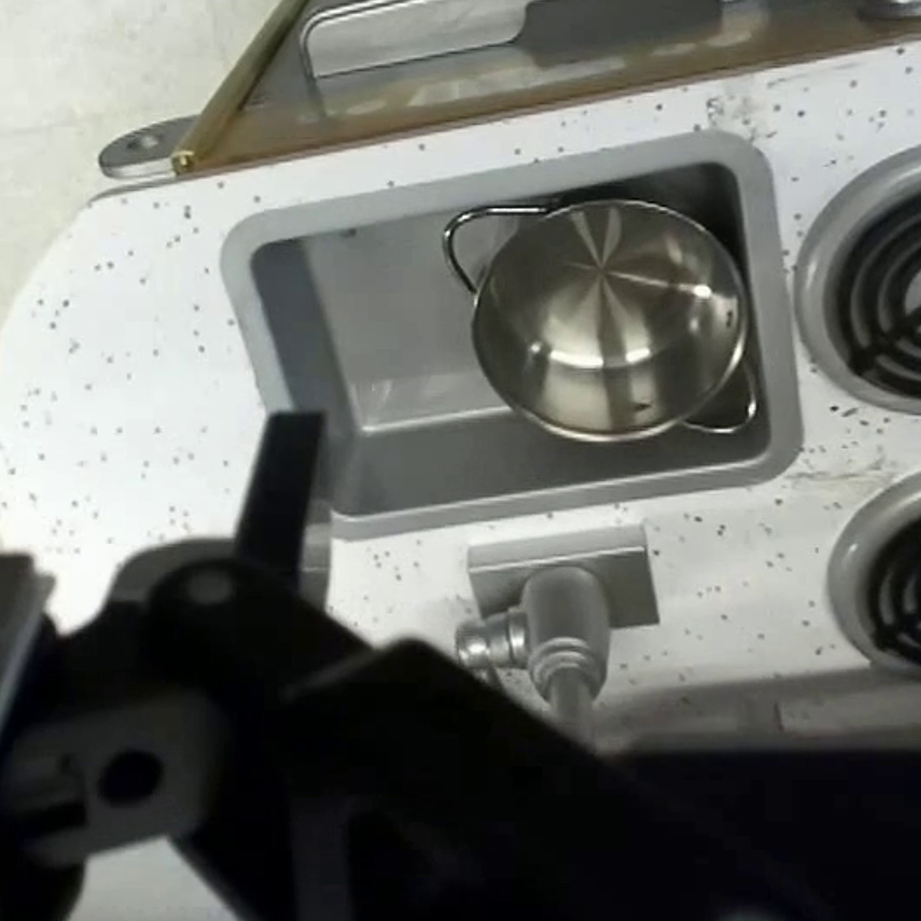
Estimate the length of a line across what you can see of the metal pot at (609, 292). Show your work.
True size ≈ 13.6 cm
Opposite edges: (471, 330), (748, 308)
Apparent size = √((748 - 471)² + (330 - 308)²) = 278 px
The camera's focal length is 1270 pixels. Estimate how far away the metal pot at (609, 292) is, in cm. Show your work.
Depth = focal length × true size / apparent size = 1270 × 13.6 / 278 = 62.1 cm
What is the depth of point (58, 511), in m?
0.707
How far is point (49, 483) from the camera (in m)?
0.698
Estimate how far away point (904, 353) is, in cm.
59.2
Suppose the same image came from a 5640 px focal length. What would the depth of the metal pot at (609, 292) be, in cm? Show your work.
Depth = focal length × true size / apparent size = 5640 × 13.6 / 278 = 275.9 cm
